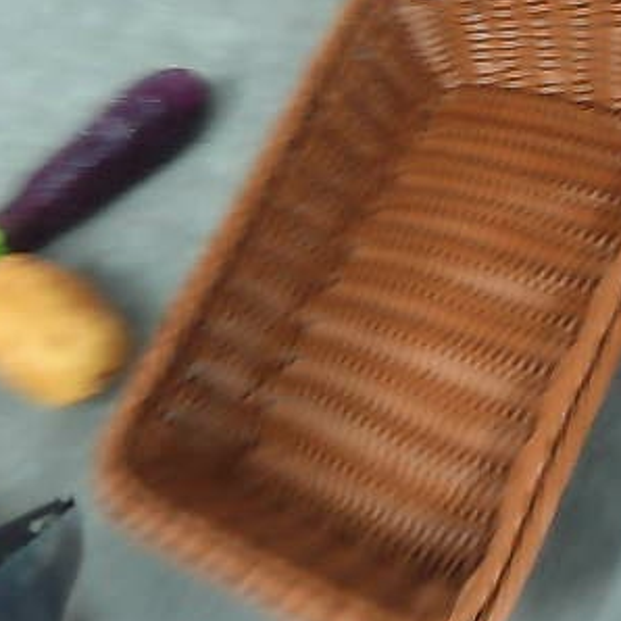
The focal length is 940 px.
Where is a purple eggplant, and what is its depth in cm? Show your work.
Pixel: (140, 132)
Edge pixels: (64, 144), (111, 197)
Apparent size = √((111 − 64)² + (197 − 144)²) = 71 px
Actual size ≈ 3.7 cm
Distance from the camera = focal length × actual size / apparent size = 940 × 3.7 / 71 = 49.0 cm
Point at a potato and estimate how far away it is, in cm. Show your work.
Pixel: (42, 330)
Edge pixels: (0, 382), (84, 281)
Apparent size = √((84 − 0)² + (382 − 281)²) = 131 px
Actual size ≈ 6.4 cm
Distance from the camera = focal length × actual size / apparent size = 940 × 6.4 / 131 = 45.9 cm
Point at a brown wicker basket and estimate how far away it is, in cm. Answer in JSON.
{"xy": [371, 382], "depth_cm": 42.4}
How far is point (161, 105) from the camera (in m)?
0.509
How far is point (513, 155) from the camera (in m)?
0.448
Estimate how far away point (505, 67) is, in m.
0.453
